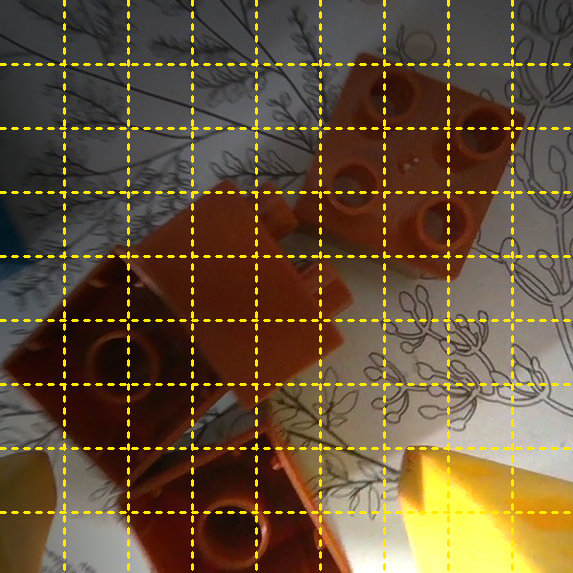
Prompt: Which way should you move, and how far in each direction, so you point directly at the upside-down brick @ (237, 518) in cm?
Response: right by 0.2cm, down by 0.5cm

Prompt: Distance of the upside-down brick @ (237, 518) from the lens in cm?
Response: 9.0cm

